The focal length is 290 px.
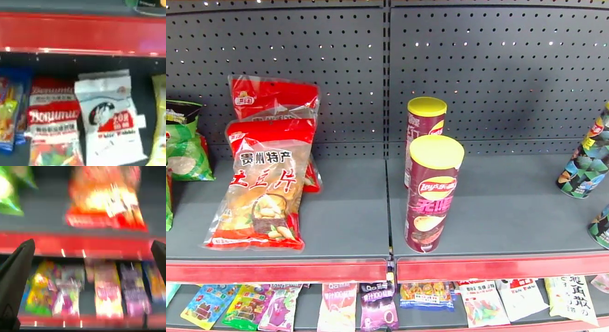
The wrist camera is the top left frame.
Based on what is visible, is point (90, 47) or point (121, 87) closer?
point (90, 47)

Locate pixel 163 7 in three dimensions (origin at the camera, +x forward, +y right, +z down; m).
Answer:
(0.288, 0.080, -0.075)

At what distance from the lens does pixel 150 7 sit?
289 mm

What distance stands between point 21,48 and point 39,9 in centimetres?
4.3

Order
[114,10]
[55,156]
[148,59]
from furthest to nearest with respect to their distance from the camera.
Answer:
1. [148,59]
2. [55,156]
3. [114,10]

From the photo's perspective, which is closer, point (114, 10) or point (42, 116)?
point (114, 10)

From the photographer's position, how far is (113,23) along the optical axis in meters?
0.291

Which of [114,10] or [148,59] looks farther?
[148,59]

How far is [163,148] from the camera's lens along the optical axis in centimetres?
63.6

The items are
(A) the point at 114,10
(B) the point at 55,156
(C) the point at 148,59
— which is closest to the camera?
(A) the point at 114,10

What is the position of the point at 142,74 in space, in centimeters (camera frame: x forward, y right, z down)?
(79.1, 16.3, -2.3)

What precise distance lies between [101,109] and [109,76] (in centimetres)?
11.5

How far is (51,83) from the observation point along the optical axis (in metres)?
0.754

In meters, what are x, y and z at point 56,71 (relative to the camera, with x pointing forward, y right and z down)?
(0.779, -0.072, -0.029)

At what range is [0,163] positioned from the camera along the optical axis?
0.611 meters

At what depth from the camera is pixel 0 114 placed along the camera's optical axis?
0.660m

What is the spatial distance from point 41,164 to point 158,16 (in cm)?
43.0

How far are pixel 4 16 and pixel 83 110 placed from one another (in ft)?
1.329

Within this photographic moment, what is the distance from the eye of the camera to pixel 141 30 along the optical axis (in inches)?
11.60

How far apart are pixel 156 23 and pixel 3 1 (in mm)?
157

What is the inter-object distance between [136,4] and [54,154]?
418 mm

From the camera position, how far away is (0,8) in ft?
0.949

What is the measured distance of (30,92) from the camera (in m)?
0.732
